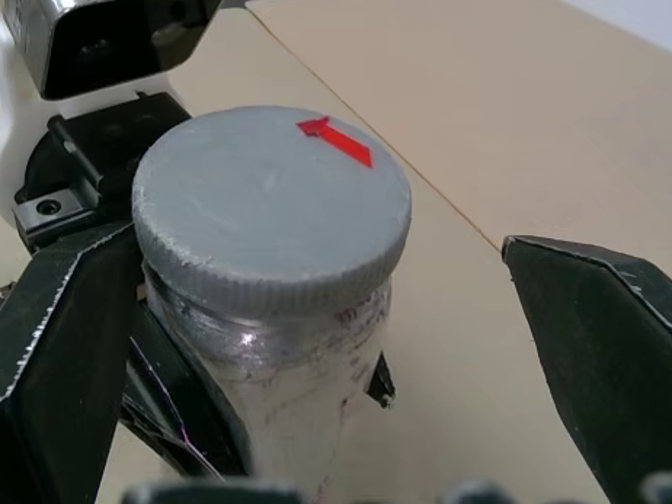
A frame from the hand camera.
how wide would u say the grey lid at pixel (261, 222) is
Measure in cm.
My estimate is 4.3 cm.
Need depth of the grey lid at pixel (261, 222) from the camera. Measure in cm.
Close to 8.7 cm.
